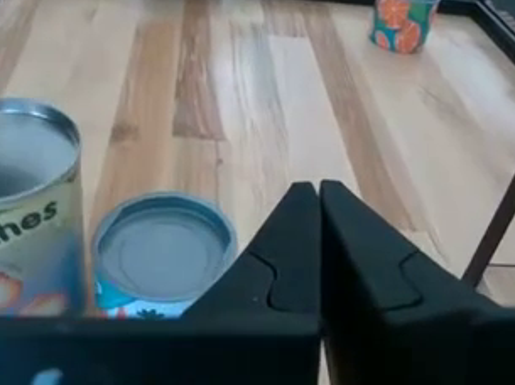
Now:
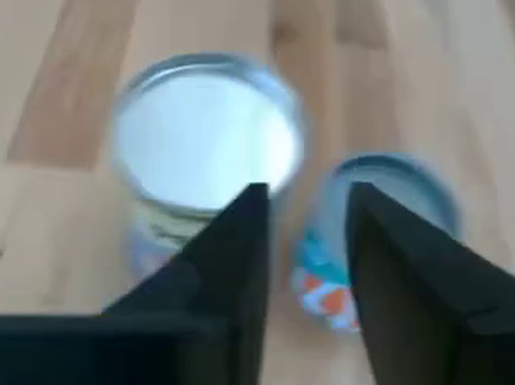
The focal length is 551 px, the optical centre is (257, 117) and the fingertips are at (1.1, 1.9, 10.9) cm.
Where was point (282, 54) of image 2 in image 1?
[119, 147]
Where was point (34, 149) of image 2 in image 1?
out of view
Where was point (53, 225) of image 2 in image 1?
out of view
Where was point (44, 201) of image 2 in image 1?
out of view
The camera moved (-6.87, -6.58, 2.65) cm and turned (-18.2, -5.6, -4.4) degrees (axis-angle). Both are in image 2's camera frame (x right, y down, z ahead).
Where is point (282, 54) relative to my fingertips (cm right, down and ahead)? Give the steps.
In image 1: (119, 147)
Lens distortion: small
Without the rotation = (119, 147) rotated by (18.2, 5.6, 4.4) degrees = (176, -39)
Parallax in x = 176 - 282 = -106 px
Pixels from centre = 176 - 257 = -81 px
Depth = (focal length * move right - pixels from centre * move ahead) / parallax = (551 * (-6.87) - (-81) * 2.65) / (-106) = (-3785.37 - (-214.65)) / (-106) = -3570.72 / (-106) = 33.7 cm
Right of the camera = (x - centre x) * depth / focal length = (282 - 257) * 33.7 / 551 = 1.5 cm
Down from the camera = (y - centre y) * depth / focal length = (54 - 117) * 33.7 / 551 = -3.9 cm
From the fingertips = (right, down, depth) - fingertips = (1.5, -3.9, 33.7) - (1.1, 1.9, 10.9) = (0.4, -5.8, 22.8) cm
Between the fingers? no
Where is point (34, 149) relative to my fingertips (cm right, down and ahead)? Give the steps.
In image 1: out of view, so can't triangulate
Depth by eye: about 28.1 cm
Right of the camera = (x - centre x) * depth / focal length = (34 - 257) * 28.1 / 551 = -11.4 cm
Down from the camera = (y - centre y) * depth / focal length = (149 - 117) * 28.1 / 551 = 1.6 cm
From the fingertips = (right, down, depth) - fingertips = (-11.4, 1.6, 28.1) - (1.1, 1.9, 10.9) = (-12.5, -0.3, 17.2) cm
Between the fingers? no
